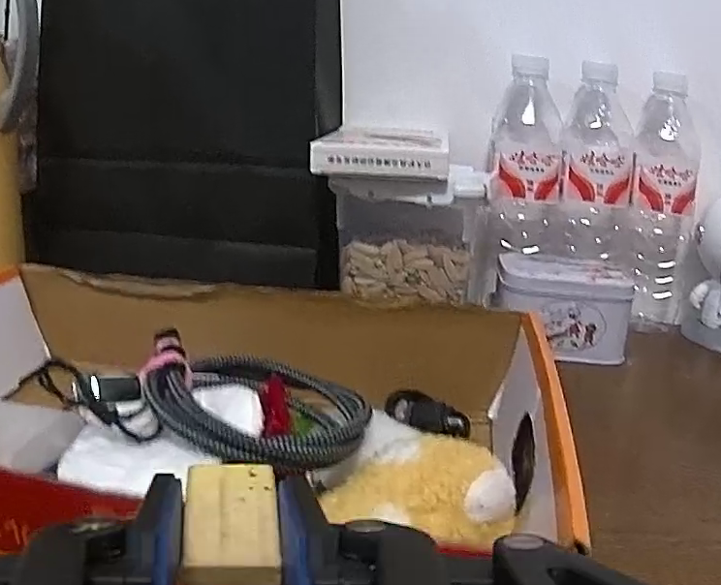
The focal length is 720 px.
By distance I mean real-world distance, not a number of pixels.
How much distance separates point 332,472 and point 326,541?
0.529 feet

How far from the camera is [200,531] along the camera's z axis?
11.0 centimetres

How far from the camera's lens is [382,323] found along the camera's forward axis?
0.41 m

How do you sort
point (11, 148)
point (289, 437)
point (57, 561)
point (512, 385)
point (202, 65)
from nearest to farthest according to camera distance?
point (57, 561)
point (289, 437)
point (512, 385)
point (11, 148)
point (202, 65)

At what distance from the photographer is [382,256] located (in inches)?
21.30

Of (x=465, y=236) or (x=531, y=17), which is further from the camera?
(x=531, y=17)

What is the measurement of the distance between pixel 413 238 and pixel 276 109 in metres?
0.14

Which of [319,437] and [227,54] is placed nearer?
[319,437]

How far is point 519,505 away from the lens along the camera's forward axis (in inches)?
10.92

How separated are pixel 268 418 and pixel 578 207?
16.19 inches

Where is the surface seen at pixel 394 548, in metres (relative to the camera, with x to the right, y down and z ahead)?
(0.005, 0.034, 0.092)

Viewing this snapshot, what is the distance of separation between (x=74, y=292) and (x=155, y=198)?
15.7cm

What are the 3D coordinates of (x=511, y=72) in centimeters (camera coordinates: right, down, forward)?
(14.0, -19.6, 61.7)

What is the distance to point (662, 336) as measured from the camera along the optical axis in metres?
0.61

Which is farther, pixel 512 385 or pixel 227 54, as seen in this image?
pixel 227 54

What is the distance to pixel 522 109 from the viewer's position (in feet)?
1.96

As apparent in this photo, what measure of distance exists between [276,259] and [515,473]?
0.999 feet

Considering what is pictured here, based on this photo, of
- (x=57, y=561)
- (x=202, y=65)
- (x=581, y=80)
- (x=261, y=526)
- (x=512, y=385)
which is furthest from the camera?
(x=581, y=80)

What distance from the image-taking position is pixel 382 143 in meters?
0.50

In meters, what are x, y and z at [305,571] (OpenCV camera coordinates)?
(-0.007, 0.038, 0.094)

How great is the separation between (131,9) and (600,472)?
19.29 inches

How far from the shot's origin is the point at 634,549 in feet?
1.00

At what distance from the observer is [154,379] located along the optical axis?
0.27 metres
